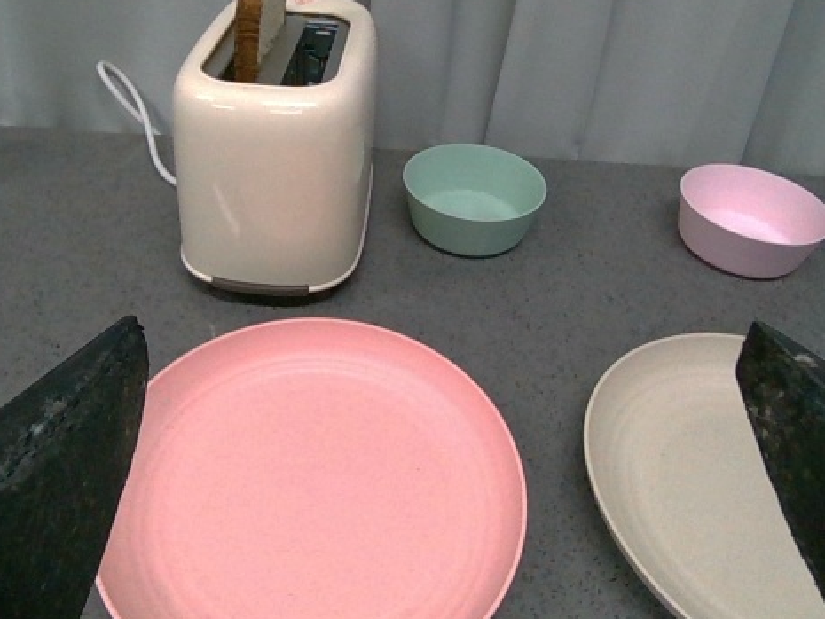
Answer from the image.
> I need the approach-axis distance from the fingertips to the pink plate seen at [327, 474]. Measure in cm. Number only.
19.2
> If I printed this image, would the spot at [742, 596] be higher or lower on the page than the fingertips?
lower
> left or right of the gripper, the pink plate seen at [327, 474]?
left
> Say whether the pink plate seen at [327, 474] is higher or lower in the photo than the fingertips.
lower
